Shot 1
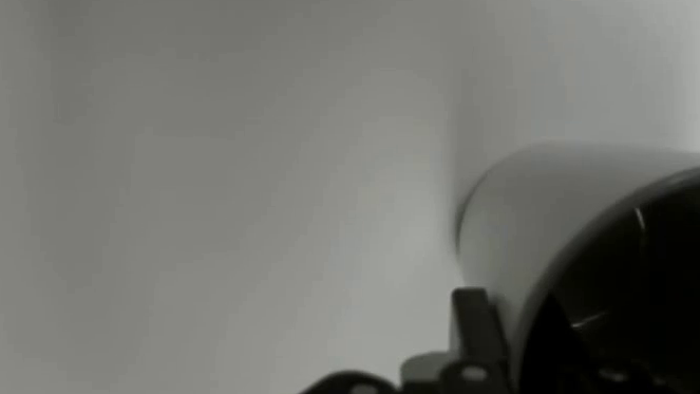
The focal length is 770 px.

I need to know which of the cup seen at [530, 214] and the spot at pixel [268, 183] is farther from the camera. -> The spot at pixel [268, 183].
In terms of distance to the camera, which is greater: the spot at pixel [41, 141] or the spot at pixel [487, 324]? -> The spot at pixel [41, 141].
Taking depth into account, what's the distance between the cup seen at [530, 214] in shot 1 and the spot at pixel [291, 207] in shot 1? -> 10.5 centimetres.
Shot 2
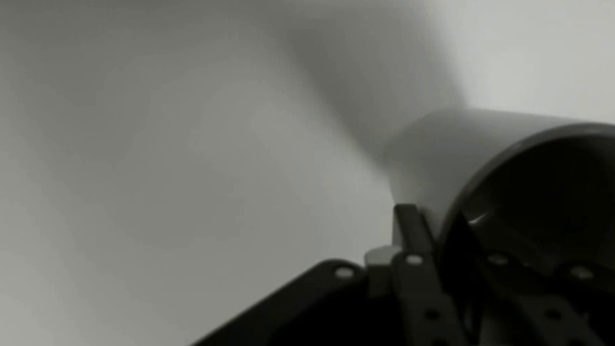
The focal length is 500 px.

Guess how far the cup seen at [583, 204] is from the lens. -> 19.7 centimetres.
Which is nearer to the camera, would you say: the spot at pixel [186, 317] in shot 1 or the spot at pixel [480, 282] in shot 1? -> The spot at pixel [480, 282] in shot 1.
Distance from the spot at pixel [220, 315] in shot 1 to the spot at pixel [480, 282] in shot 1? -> 11.0 centimetres.
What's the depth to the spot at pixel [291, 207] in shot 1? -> 26.0 centimetres.
